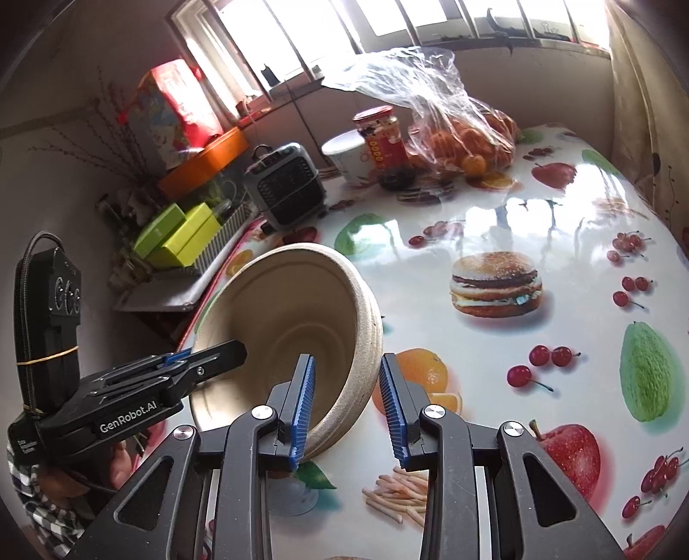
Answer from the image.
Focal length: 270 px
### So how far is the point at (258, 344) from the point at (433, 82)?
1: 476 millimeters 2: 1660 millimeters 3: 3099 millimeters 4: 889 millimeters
1

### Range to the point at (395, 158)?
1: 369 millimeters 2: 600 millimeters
1

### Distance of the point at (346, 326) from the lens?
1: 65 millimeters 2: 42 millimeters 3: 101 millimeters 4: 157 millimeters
4

